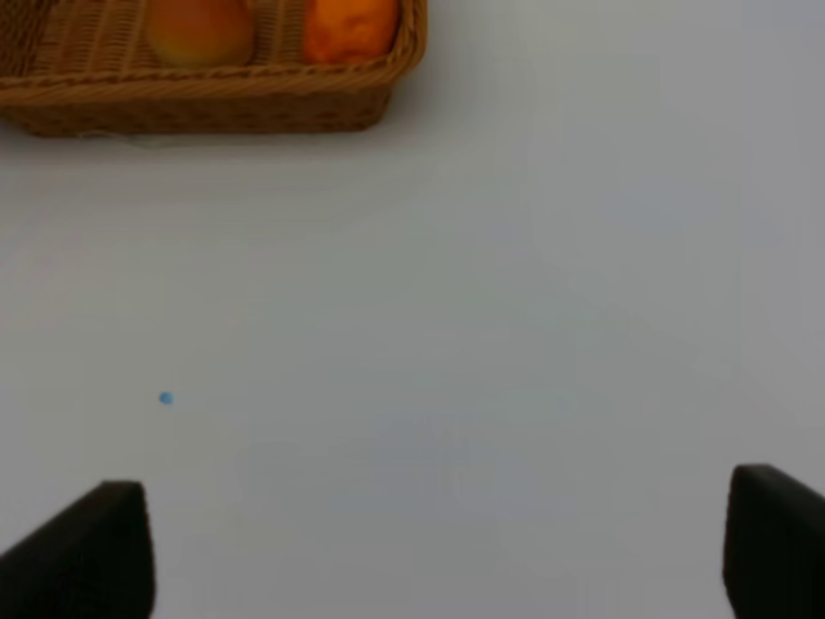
To get the tool pointing straight at the orange at (344,31), which way do I go and by how much in centimetres? Count right and up as positive.
(-4.1, 5.3)
Measure how far the peach at (190,32) is from the gripper's fingertips. (in centimetres)
42.4
How far in front of the end effector tip, along its axis, is the tan basket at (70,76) in centimetres?
35.0
Is the target, the tan basket, left or right of where the fingers are?
left
Along the approach direction, how far is the orange at (344,31) past the fingertips in centimetres?
37.3
What's the image-vertical offset of the tan basket from the gripper's line in the wrist camera in centimetres? Count up as positive.
3.0
